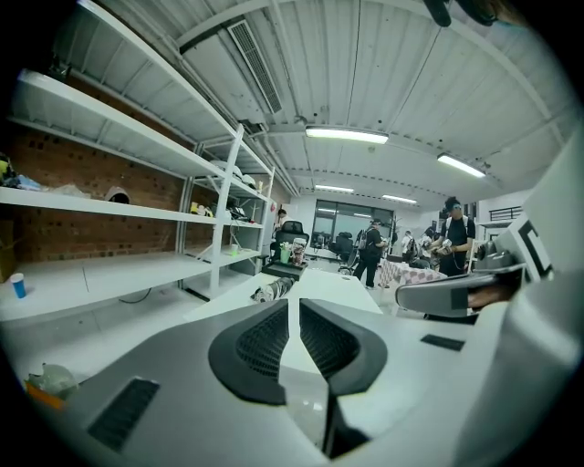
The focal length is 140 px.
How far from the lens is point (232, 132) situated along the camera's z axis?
3.453ft

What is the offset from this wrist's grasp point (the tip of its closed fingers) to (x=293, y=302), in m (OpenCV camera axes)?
(-0.011, 0.213, 0.374)

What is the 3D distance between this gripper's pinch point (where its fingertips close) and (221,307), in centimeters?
39.1

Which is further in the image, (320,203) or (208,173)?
(320,203)

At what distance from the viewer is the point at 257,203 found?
7.191 feet

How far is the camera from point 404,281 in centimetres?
121.2

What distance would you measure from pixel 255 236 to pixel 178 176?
1375 mm

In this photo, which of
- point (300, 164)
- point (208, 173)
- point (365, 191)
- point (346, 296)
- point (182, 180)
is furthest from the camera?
point (365, 191)

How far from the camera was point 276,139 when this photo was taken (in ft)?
8.52

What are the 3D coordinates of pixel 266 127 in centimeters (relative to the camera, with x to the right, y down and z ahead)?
(-46.2, -178.5, 200.1)

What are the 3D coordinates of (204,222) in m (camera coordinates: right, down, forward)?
(-0.720, -0.078, 1.001)

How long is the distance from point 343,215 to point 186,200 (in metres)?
4.73

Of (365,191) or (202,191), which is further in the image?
(365,191)

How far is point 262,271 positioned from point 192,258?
0.93 m

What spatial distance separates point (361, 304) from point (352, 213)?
189.57 inches

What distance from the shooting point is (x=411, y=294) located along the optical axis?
12.3cm

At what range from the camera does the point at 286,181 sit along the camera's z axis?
414.2cm

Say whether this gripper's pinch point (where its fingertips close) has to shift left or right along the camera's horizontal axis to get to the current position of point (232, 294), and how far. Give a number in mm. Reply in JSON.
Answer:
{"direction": "left", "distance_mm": 237}

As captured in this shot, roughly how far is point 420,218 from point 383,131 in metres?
4.51

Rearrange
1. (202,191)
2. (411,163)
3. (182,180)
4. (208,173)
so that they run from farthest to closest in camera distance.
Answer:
(411,163) > (202,191) > (182,180) > (208,173)

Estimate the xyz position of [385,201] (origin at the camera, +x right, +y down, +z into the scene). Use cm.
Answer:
(346.0, -116.0, 460.7)

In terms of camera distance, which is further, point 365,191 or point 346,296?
point 365,191

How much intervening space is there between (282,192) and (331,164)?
80.91 inches

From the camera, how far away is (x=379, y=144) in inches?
84.43

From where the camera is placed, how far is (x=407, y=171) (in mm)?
2706

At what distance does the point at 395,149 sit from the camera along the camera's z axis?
2.10m

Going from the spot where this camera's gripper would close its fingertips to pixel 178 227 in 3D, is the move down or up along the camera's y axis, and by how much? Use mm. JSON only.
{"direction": "up", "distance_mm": 99}
